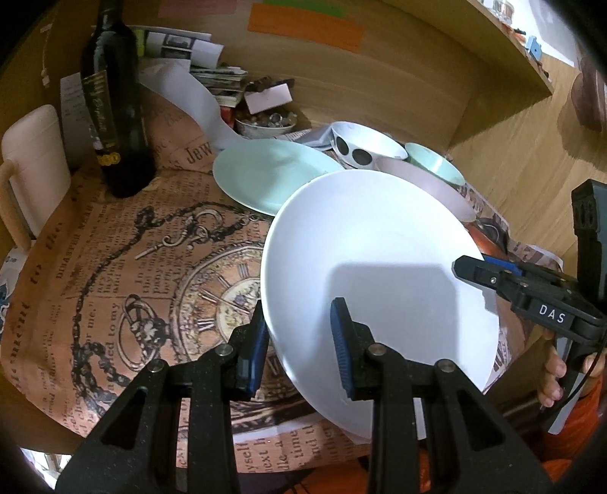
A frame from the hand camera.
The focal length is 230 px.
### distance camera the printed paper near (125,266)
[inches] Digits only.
6.3

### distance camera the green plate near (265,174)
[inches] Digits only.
11.6

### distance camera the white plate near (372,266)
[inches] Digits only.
6.4

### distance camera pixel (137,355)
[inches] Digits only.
4.7

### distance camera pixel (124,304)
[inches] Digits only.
5.4

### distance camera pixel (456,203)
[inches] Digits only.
11.4

